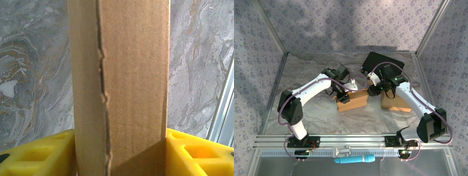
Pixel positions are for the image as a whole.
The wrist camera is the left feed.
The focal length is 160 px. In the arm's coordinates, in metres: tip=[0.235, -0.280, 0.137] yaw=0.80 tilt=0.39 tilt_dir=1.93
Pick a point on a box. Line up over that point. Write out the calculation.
Box: at (130, 60)
Where the gripper would land: (118, 138)
Offset right in the image ≈ 0.000 m
Offset up in the image ≈ 0.043 m
Image right, in the arm's axes = (cos(yaw), sin(yaw)) = (cos(0.80), sin(0.80)) = (0.697, 0.717)
Image up, in the arm's axes = (-sin(yaw), cos(yaw)) = (-0.717, 0.697)
Move = offset right · image right + offset up · image up = 0.000 · (0.697, 0.717) + 0.043 · (-0.717, 0.697) = (-0.031, 0.030) m
New position = tip + move = (0.235, -0.280) + (-0.031, 0.030) = (0.204, -0.250) m
Distance to move = √((-0.031)² + 0.030²) = 0.043 m
Lined up to begin with (within 0.02 m)? 0.043 ≥ 0.02, so no
